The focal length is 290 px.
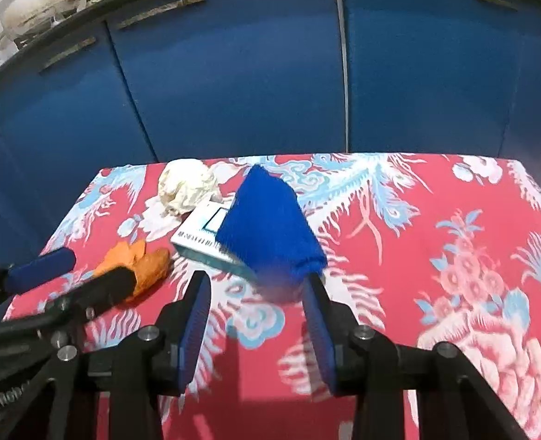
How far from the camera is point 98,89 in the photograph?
1.272 ft

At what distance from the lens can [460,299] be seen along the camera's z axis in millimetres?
154

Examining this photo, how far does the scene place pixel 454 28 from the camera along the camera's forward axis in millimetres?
343

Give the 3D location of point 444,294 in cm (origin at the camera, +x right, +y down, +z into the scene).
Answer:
(11.8, 5.1, 16.0)

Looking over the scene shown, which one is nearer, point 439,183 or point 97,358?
point 97,358

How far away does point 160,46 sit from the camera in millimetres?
357

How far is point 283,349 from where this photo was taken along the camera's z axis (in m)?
0.158

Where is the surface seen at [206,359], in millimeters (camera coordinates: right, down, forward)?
(-39, 88, 158)

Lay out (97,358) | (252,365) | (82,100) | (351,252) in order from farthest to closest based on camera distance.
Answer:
(82,100) > (351,252) > (252,365) > (97,358)

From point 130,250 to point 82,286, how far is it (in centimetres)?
11.5

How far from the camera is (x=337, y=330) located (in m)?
0.085

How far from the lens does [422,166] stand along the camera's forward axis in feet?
0.832

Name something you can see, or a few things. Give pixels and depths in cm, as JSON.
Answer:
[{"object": "box", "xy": [203, 234], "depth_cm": 20.8}, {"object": "peel", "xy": [141, 263], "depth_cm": 19.2}]

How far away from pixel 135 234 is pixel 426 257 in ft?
0.834

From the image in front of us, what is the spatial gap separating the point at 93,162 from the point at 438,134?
72.1cm

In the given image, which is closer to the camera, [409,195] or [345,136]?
[409,195]

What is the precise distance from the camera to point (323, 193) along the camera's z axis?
249 millimetres

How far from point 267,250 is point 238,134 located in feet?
1.227
